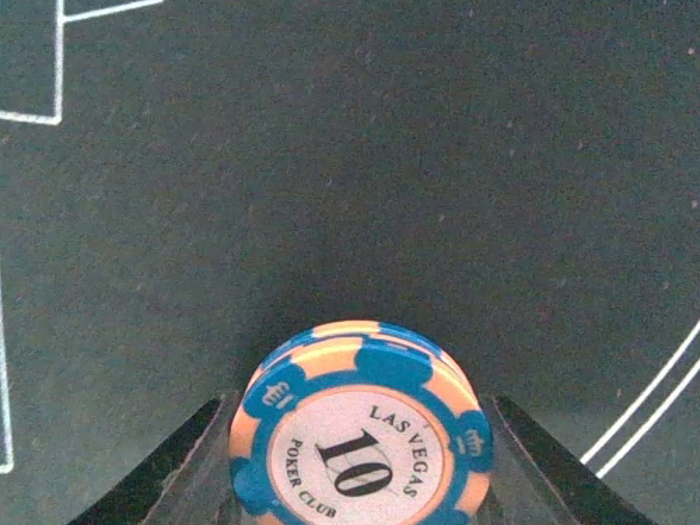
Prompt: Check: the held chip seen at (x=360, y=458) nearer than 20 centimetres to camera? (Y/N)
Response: Y

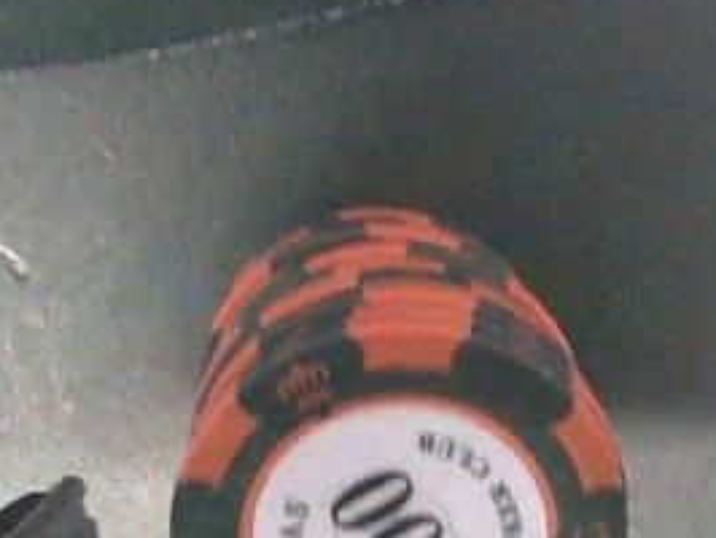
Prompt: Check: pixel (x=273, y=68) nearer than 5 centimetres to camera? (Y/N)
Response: N

